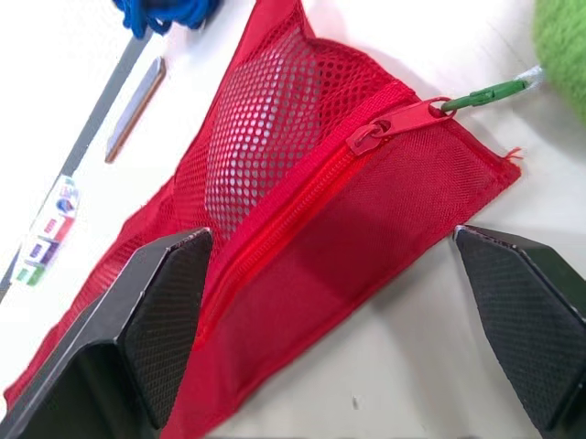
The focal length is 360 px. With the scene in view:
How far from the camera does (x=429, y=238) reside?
0.101 metres

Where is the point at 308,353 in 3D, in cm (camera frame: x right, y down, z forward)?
(0.4, 4.5, 11.9)

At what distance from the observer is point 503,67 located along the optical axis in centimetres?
10.0

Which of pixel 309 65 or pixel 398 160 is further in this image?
pixel 309 65

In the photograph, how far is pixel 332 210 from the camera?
113 millimetres

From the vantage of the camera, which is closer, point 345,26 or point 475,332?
point 475,332

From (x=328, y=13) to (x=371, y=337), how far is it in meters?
0.160

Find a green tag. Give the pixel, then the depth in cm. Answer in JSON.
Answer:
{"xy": [485, 94], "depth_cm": 9.4}

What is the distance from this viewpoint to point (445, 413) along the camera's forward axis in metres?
0.089

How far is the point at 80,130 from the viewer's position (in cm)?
74.7

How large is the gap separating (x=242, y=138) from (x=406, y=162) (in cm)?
7.2

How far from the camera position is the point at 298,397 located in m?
0.120

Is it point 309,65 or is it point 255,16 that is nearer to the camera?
point 309,65

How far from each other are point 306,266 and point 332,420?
1.91 inches

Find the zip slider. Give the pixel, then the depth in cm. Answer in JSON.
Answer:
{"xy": [371, 137], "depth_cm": 10.9}

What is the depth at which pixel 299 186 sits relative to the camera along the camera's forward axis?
0.375 ft

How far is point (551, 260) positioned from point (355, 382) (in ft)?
0.215

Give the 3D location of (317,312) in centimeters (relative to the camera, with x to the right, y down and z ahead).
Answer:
(0.7, 3.0, 11.6)

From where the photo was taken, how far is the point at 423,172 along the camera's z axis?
103 mm
